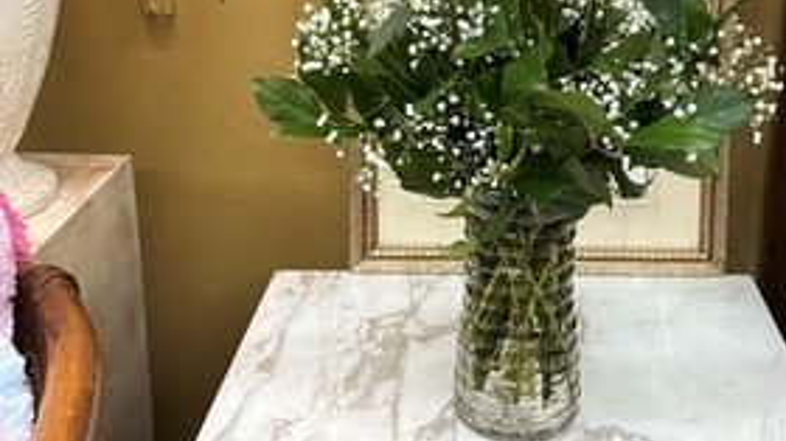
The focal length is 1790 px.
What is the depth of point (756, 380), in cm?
154.3
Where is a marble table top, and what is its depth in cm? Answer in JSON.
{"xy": [402, 428], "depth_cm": 146.3}
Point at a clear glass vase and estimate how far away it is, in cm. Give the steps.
Location: (517, 324)
Edges: (517, 439), (520, 214)
Span in pixels = √((520 − 517)² + (439 − 214)²) = 225 px
Actual span ≈ 17.7 cm
Distance = focal length × actual span ÷ span in pixels = 1790 × 17.7 ÷ 225 = 140.8 cm
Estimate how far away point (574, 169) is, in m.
1.29
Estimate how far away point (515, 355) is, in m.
1.41
